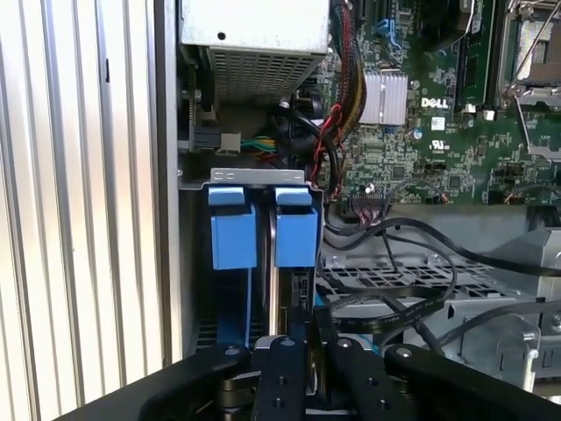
Prompt: What depth does the camera see the green motherboard @ (438, 97) at (centimeters)? Return JSON.
Response: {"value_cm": 31}

Prompt: How far off is the spot at (95, 381) from whoever took this picture (centimeters)? Return JSON.
Response: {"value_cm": 32}

Prompt: need distance the green motherboard @ (438, 97) to the spot at (67, 280)
Give it in centimeters. Return JSON.
Response: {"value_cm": 37}

Prompt: Please give distance of the spot at (79, 38) from the spot at (39, 168). Give it in centimeters. Return JSON.
Response: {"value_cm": 11}

Prompt: Depth of the spot at (39, 168) from the viewer (centimeters)? Return JSON.
Response: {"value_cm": 28}

Prompt: Let me know the depth of the spot at (239, 110). Give it in centimeters. Return JSON.
Response: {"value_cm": 28}

Prompt: I'm wondering how far the spot at (239, 110) is from the spot at (95, 381). Give it in centimeters. Return JSON.
Response: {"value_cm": 28}

Prompt: What's the depth to the spot at (79, 38) (centimeters)? Return JSON.
Response: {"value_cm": 28}

